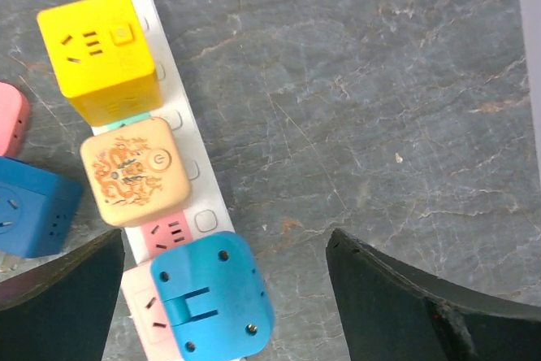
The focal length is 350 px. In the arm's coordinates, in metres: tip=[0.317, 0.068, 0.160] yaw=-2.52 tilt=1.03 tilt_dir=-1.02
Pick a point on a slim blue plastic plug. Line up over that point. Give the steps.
Slim blue plastic plug: at (205, 272)
Where the gripper would land: (218, 237)
Gap right in the image ≈ -0.006 m
Gap up in the image ≈ -0.018 m
Image right, in the arm's axes = (cos(yaw), sin(yaw)) = (cos(-2.52), sin(-2.52)) = (-0.813, -0.582)
Image up, in the arm's axes = (-sin(yaw), cos(yaw)) = (0.582, -0.813)
Move = gap right × image right + gap up × image up = -0.006 × (-0.813, -0.582) + (-0.018) × (0.582, -0.813) = (-0.006, 0.018) m
New position = tip + move = (0.317, 0.068) + (-0.006, 0.018) = (0.311, 0.086) m
Distance to move = √((-0.006)² + 0.018²) = 0.019 m
Lined up before the move (within 0.02 m)? 0.019 < 0.02, so yes
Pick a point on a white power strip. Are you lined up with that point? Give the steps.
White power strip: at (208, 219)
Where the gripper would land: (218, 237)
Gap right in the image ≈ -0.001 m
Gap up in the image ≈ 0.016 m
Image right, in the arm's axes = (cos(yaw), sin(yaw)) = (cos(-2.52), sin(-2.52)) = (-0.813, -0.582)
Image up, in the arm's axes = (-sin(yaw), cos(yaw)) = (0.582, -0.813)
Move = gap right × image right + gap up × image up = -0.001 × (-0.813, -0.582) + 0.016 × (0.582, -0.813) = (0.010, -0.012) m
New position = tip + move = (0.317, 0.068) + (0.010, -0.012) = (0.327, 0.056) m
Distance to move = √(0.010² + (-0.012)²) = 0.016 m
Lined up (within 0.02 m)? 0.016 < 0.02, so yes
